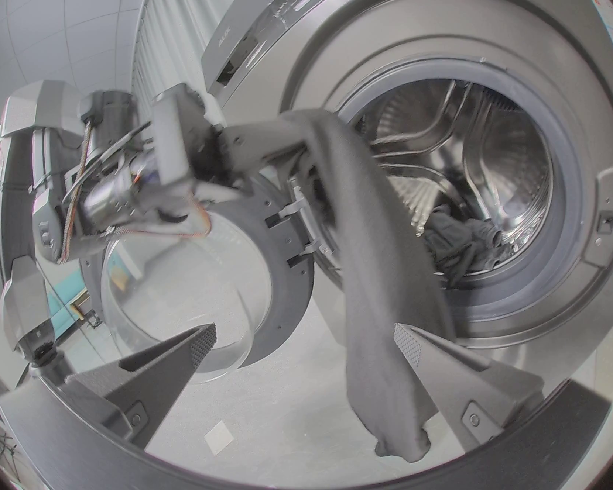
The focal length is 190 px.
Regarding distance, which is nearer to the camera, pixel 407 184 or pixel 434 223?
pixel 434 223

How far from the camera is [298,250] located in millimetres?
312

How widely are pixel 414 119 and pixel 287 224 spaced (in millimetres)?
372

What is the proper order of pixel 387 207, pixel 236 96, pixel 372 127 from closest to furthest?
pixel 387 207
pixel 236 96
pixel 372 127

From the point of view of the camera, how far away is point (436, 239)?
11.73 inches

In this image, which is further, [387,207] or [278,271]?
[278,271]

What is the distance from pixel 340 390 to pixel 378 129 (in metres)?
0.711

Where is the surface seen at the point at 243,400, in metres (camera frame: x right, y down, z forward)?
(-0.202, 0.521, 0.521)

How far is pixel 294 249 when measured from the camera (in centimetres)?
31.0

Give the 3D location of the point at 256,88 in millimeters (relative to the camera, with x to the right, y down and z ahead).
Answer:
(-71, -220, 214)

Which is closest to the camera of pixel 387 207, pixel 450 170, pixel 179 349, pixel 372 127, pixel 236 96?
pixel 179 349

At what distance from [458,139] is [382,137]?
18.4 cm

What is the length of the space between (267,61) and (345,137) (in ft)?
0.639

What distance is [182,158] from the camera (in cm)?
7.0

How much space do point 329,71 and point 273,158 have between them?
14.4cm

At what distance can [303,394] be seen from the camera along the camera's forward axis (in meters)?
0.494

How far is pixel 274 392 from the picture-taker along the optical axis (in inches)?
20.67

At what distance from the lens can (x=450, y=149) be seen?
12.72 inches

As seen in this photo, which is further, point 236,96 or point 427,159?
point 427,159

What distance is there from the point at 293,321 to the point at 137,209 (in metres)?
0.326

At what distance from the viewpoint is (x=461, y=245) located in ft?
0.882

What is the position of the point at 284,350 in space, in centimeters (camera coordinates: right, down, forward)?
(-8.0, 39.1, 66.4)

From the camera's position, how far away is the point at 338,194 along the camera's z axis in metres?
0.110
